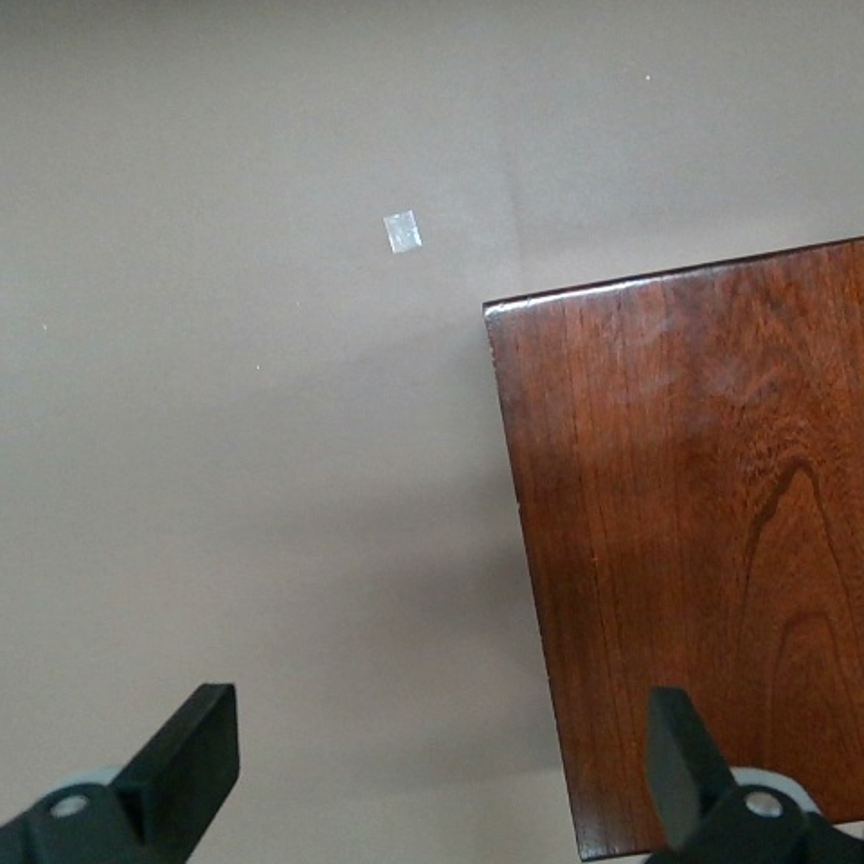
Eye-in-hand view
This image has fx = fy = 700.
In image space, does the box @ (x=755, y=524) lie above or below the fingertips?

above

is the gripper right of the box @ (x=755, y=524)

nope

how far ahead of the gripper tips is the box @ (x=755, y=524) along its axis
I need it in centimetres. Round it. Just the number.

23

